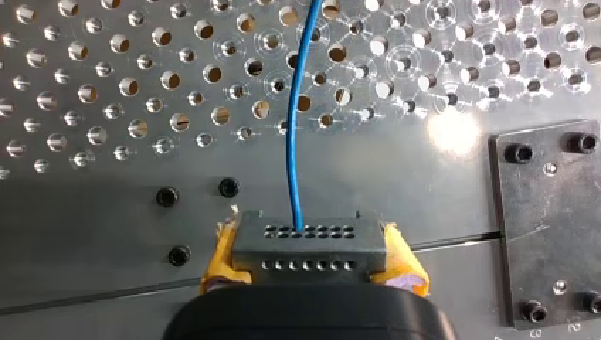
Is the point at x=138, y=261 more distant from the camera than 30cm? No
distance the point at x=484, y=104 and the grey connector seen at x=308, y=240 Approximately 13.5cm
Does the gap between the lens and the grey connector seen at x=308, y=240 exceed 20cm? No
Where along the depth axis is the point at x=484, y=104, counting from the camera? Approximately 20.6cm
how far the point at x=260, y=47 from the point at x=138, y=261 Approximately 12.1cm
